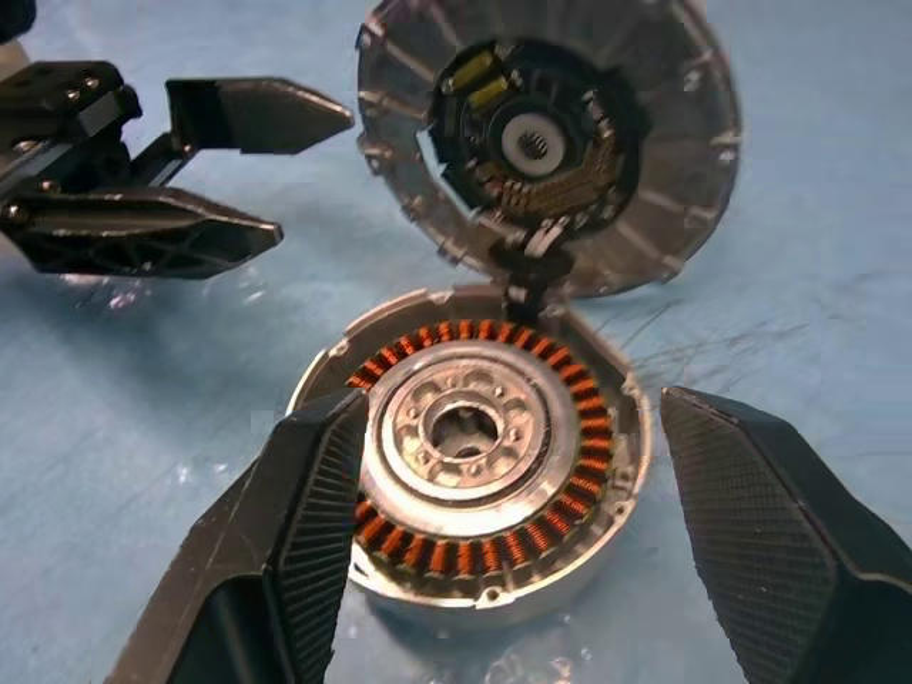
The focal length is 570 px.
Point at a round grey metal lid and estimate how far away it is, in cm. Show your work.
Pixel: (517, 117)
Edges: (361, 148), (738, 148)
Apparent span = 738 - 361 = 377 px
True span ≈ 9.4 cm
Depth = focal length × true span / apparent span = 570 × 9.4 / 377 = 14.2 cm
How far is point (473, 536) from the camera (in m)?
0.135
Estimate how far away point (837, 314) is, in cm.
19.5
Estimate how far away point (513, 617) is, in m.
0.133
